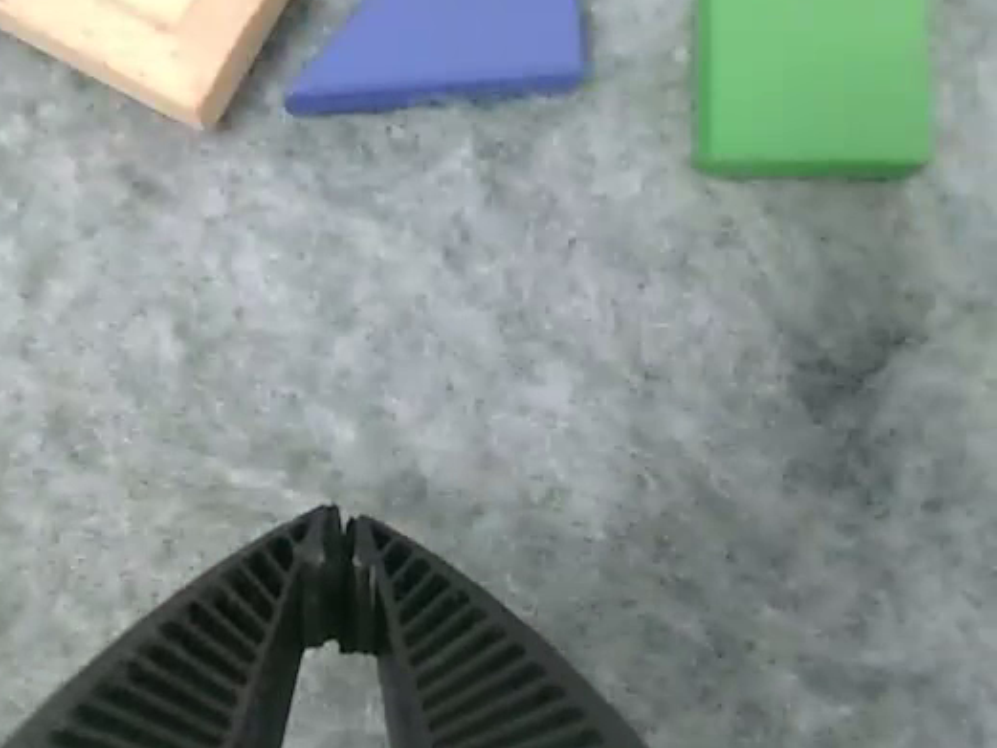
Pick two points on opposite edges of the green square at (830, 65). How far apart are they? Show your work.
Actual size ≈ 3.7 cm
Opposite edges: (697, 65), (929, 65)
Size in the image = 929 - 697 = 232 px
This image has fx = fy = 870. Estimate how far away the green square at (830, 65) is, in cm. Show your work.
Distance = focal length · actual size / size in the image = 870 · 3.7 / 232 = 13.9 cm
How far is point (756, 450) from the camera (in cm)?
14.1
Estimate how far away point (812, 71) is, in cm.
14.1
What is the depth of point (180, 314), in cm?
14.0
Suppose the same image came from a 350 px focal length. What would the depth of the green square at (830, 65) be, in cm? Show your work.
Distance = focal length · actual size / size in the image = 350 · 3.7 / 232 = 5.6 cm
